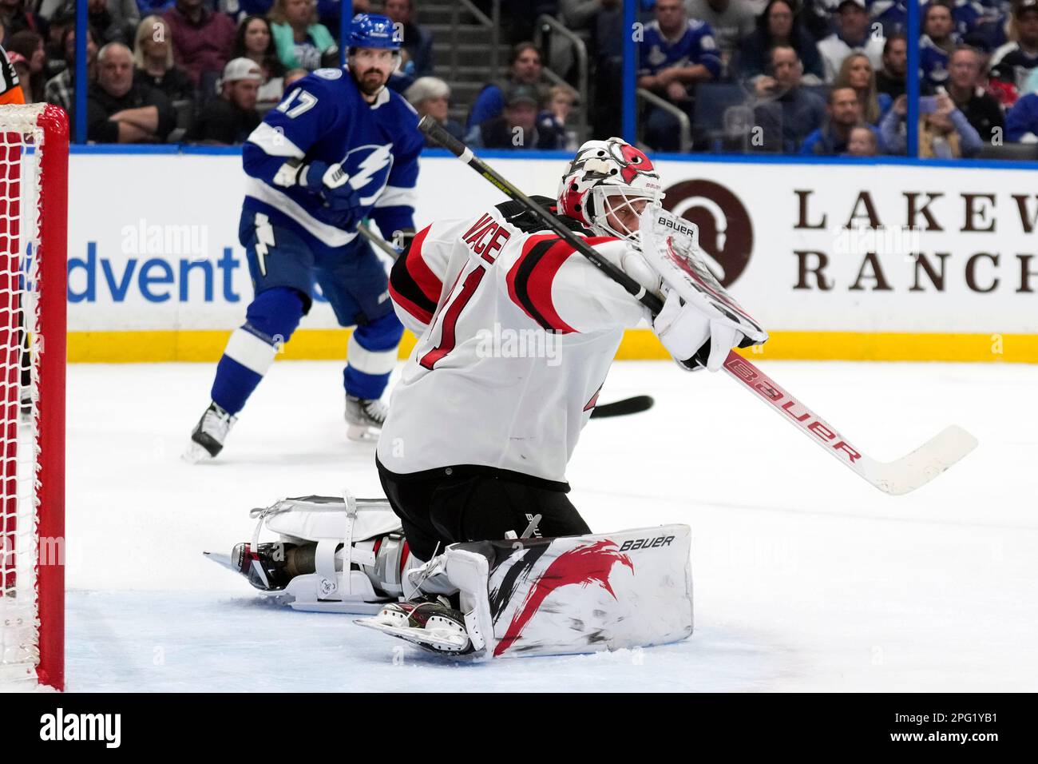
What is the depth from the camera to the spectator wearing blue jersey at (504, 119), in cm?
723.0
